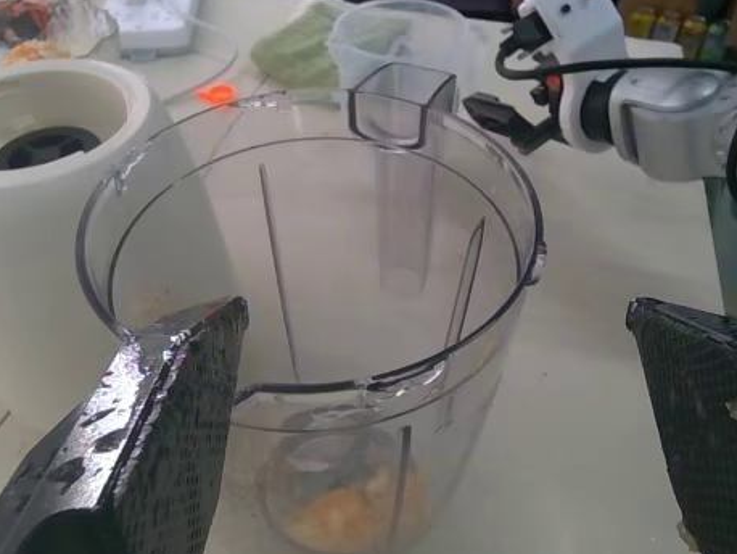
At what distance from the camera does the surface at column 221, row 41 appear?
It's roughly 65.0 cm from the lens.
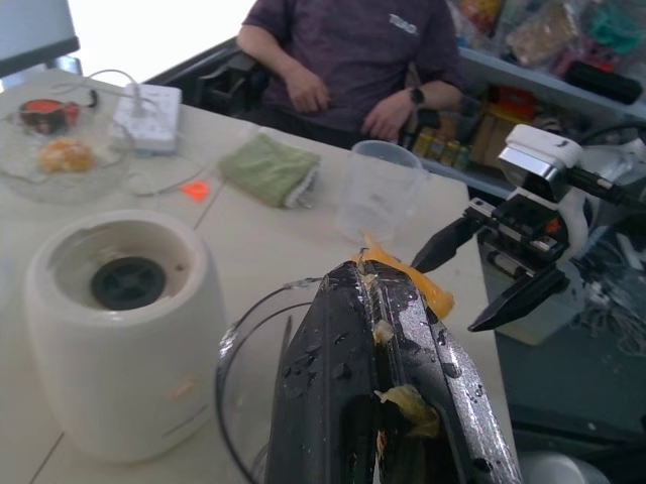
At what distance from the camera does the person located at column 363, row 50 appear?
It's roughly 103.0 cm from the lens.
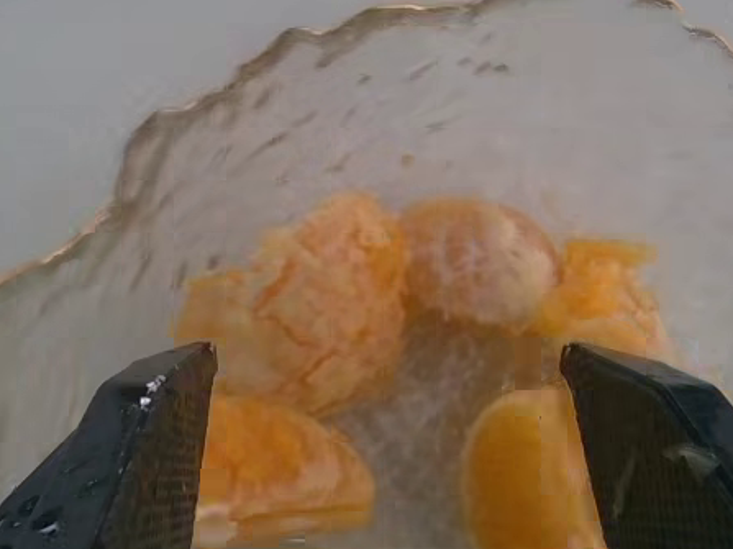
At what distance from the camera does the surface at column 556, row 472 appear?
It's roughly 13.2 cm from the lens.
